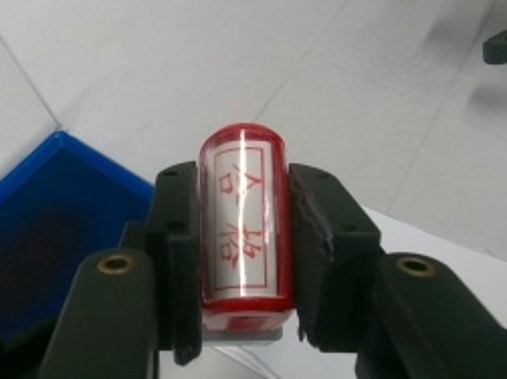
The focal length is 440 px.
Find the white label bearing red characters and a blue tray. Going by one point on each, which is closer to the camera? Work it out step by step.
White label bearing red characters: pixel (243, 226), depth: about 10.0 cm
Blue tray: pixel (1, 246), depth: about 20.5 cm
Compare the depths: 10.0 < 20.5
Closer to the camera: white label bearing red characters
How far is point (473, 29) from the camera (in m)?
0.31
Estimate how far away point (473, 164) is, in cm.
25.2
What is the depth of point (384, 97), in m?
0.27
